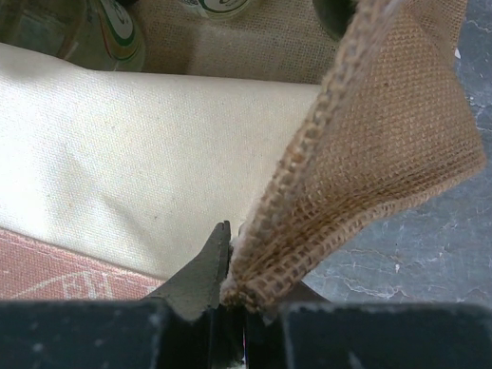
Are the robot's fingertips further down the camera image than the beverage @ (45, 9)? Yes.
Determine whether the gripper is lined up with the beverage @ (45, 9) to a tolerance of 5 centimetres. No.
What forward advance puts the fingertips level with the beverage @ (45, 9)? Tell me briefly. 10.3 centimetres more.
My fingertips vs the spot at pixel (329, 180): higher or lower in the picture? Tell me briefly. In the picture, the fingertips appear lower than the spot at pixel (329, 180).
